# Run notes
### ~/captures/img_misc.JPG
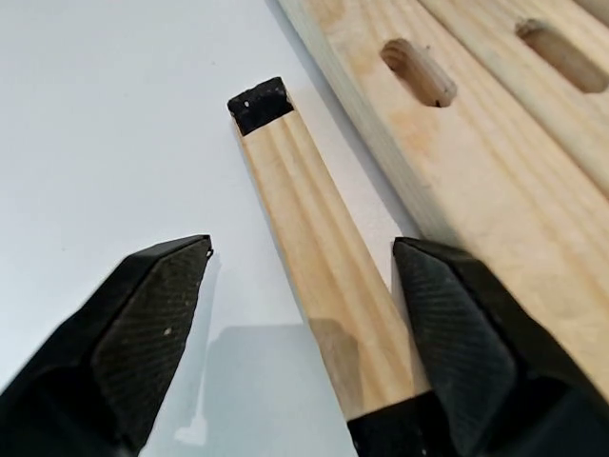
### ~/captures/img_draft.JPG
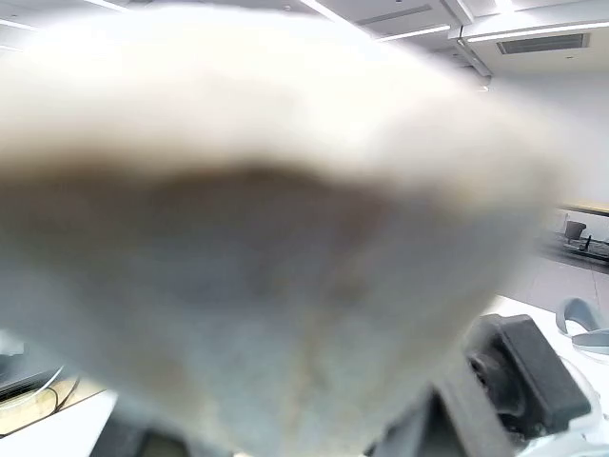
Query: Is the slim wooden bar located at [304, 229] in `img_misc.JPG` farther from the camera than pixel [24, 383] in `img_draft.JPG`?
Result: No.
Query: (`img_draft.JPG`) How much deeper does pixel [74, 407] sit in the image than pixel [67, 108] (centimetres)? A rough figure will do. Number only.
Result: 39
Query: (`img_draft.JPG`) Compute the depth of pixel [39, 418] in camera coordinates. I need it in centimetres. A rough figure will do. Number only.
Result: 41
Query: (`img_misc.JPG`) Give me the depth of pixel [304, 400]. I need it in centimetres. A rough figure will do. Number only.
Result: 8
